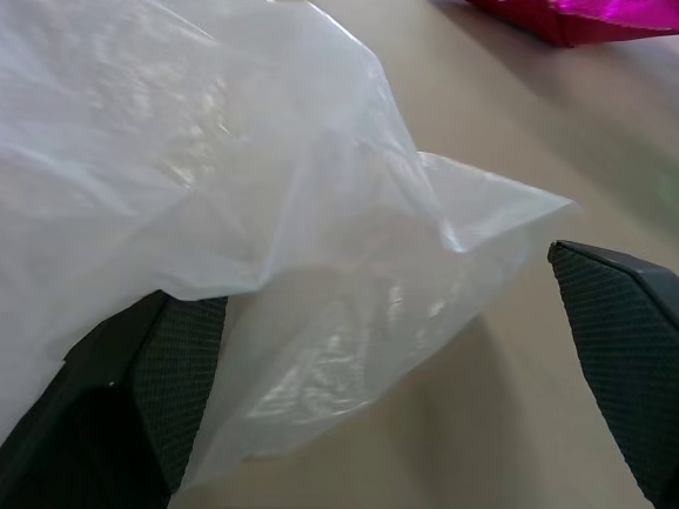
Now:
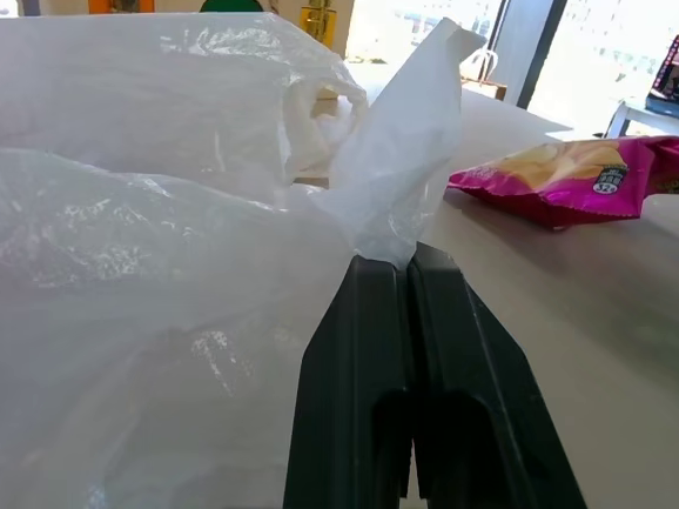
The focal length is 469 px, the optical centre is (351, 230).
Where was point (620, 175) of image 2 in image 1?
out of view
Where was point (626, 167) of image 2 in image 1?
out of view
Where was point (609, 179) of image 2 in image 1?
out of view
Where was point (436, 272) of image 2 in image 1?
on the gripper
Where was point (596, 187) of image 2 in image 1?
out of view
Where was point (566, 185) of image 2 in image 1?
out of view
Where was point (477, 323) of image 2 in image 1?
on the gripper
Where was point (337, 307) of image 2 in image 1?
on the gripper
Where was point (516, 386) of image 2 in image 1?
on the gripper
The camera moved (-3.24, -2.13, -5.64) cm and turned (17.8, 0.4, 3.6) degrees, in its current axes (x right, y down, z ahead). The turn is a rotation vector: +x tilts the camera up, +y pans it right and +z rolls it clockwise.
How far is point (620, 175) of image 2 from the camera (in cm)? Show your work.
Match in image 1: out of view, so can't triangulate
Depth: about 28.3 cm
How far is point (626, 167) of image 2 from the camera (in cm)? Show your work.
Match in image 1: out of view, so can't triangulate
Depth: about 28.5 cm
